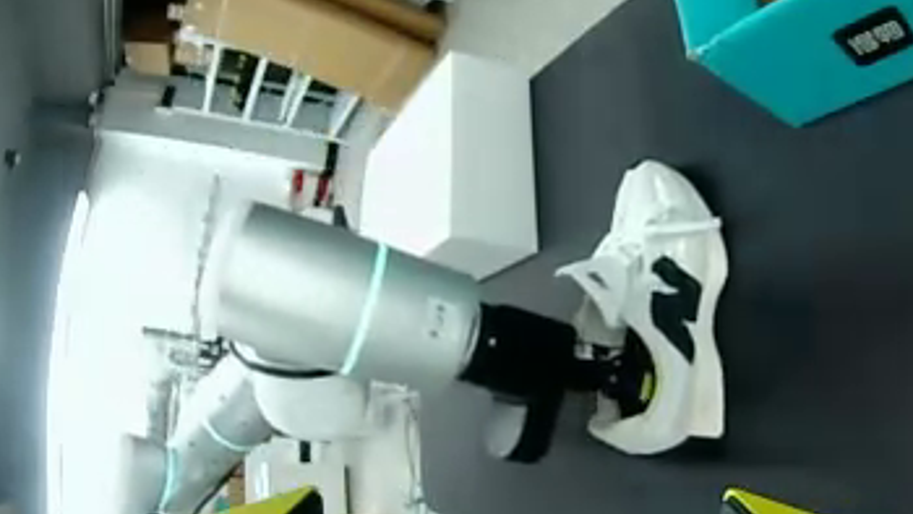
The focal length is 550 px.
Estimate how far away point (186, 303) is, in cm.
406.8
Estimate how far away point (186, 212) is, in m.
4.185
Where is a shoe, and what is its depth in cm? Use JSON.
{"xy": [653, 277], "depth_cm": 48.7}
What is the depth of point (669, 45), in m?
0.591
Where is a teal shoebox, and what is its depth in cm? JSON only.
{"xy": [791, 61], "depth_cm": 35.0}
